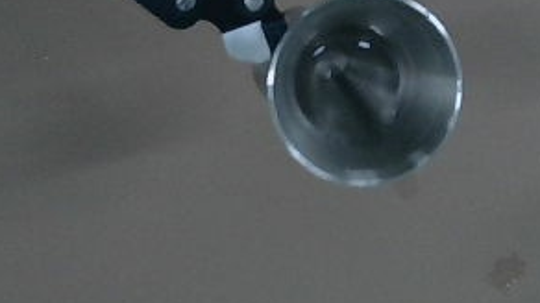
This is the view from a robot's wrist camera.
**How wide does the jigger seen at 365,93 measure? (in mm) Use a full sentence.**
The span of the jigger seen at 365,93 from edge to edge is 51 mm.

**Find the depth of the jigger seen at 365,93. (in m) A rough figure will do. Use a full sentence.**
From the lens, the jigger seen at 365,93 is about 0.24 m away.

